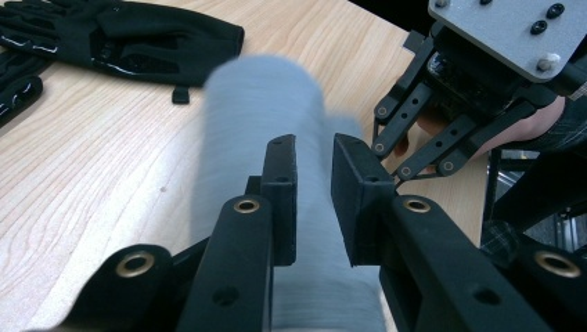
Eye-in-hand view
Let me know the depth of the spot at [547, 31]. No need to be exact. Seen from the camera, the spot at [547, 31] lies at a depth of 11 cm.
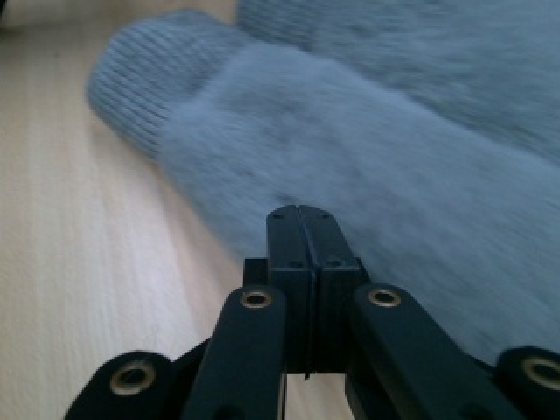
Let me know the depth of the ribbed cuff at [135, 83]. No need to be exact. Seen from the camera, the ribbed cuff at [135, 83] lies at a depth of 18 cm.
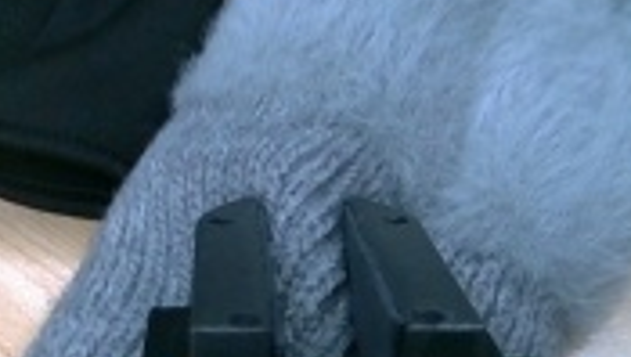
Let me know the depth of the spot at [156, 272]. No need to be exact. Seen from the camera, the spot at [156, 272] lies at a depth of 11 cm.
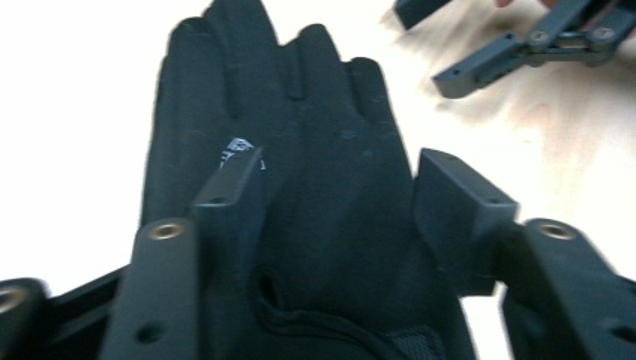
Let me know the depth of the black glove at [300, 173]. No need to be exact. Seen from the camera, the black glove at [300, 173] lies at a depth of 15 cm.
